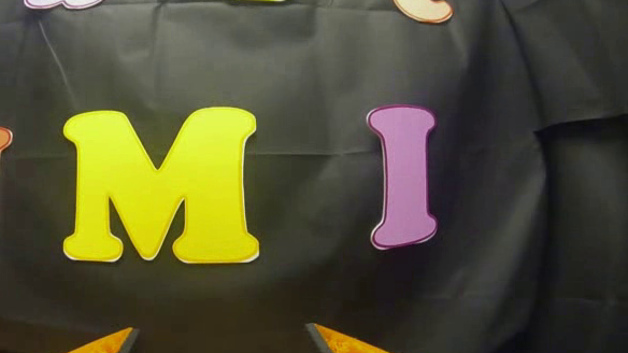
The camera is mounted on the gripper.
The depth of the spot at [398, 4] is 74 cm.
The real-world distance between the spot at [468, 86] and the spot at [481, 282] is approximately 49 cm.
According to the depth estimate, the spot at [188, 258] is 52 cm from the camera.
